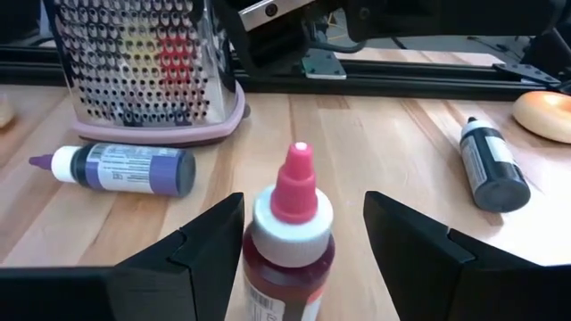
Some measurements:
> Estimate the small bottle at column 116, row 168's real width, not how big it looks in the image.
roughly 0.034 m
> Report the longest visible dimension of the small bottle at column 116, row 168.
roughly 0.123 m
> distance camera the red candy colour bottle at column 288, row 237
roughly 0.087 m
